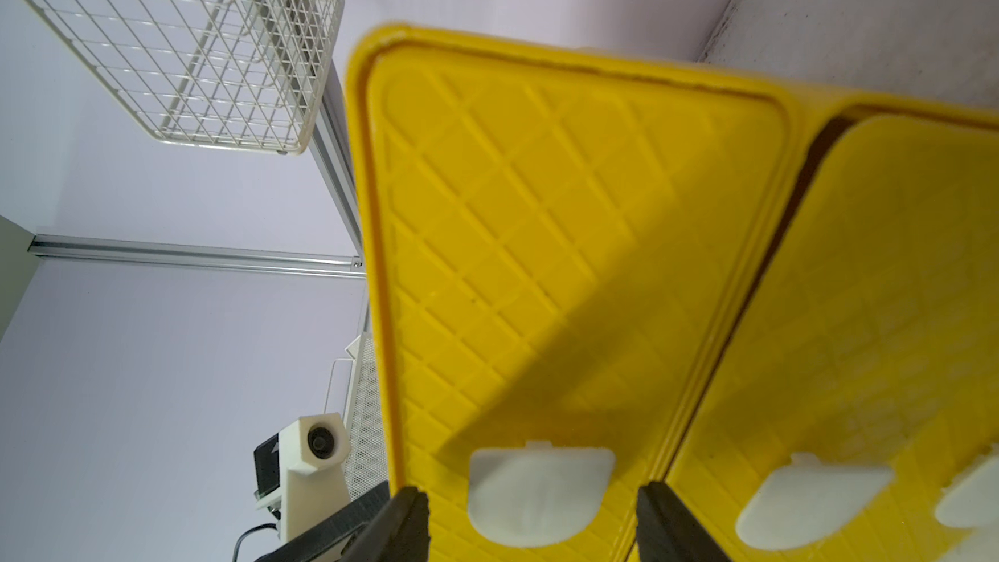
Operator: Give me the fingertip distance to the white handle seen at (540, 501). In centimetres, please.
Robot: 0.3 cm
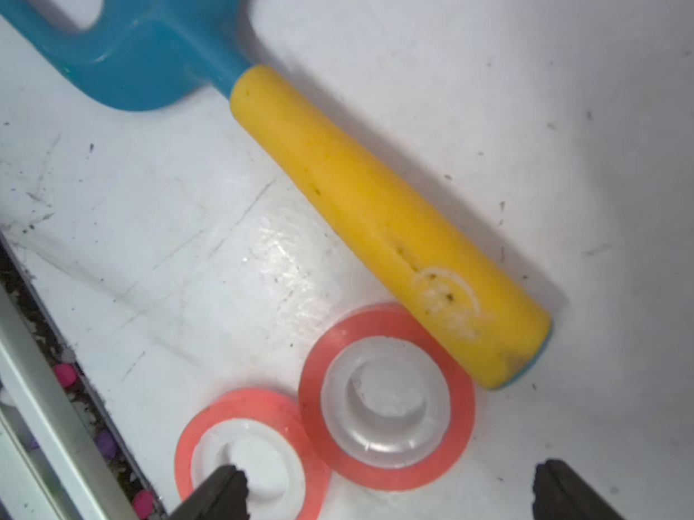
Operator: Give me the fingertip distance to the blue garden fork seen at (379, 203).
A. 6.6 cm B. 11.8 cm
Robot: A. 6.6 cm
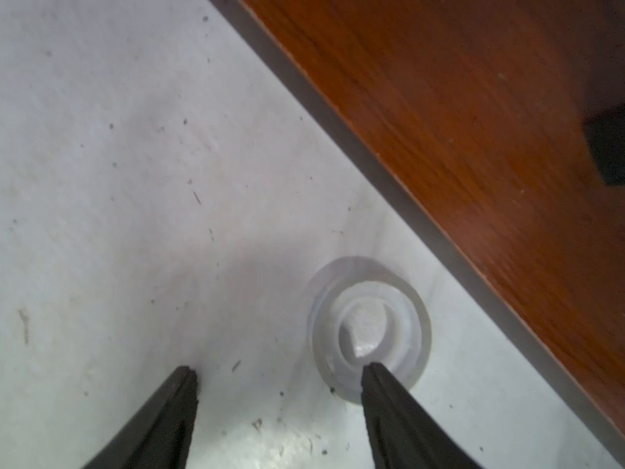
Operator: Give me the fingertip distance to the reddish-brown wooden board seen at (475, 121).
A. 6.6 cm B. 11.5 cm
Robot: B. 11.5 cm
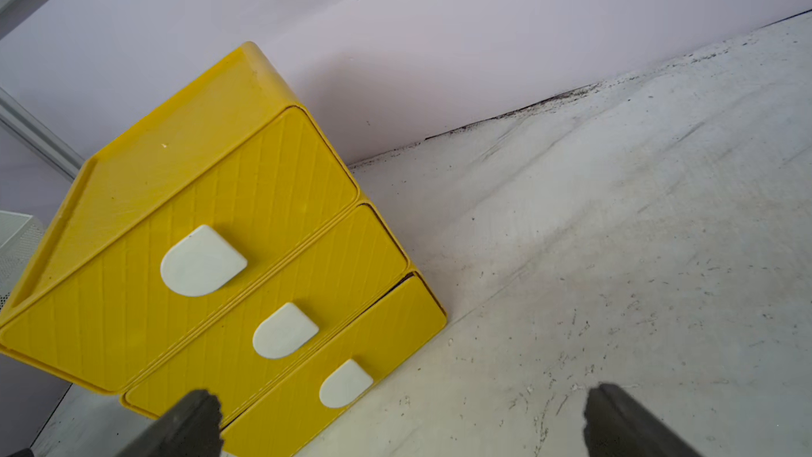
Operator: Give me the fingertip distance to the white handle seen at (203, 261).
A. 21.2 cm B. 15.0 cm
Robot: B. 15.0 cm
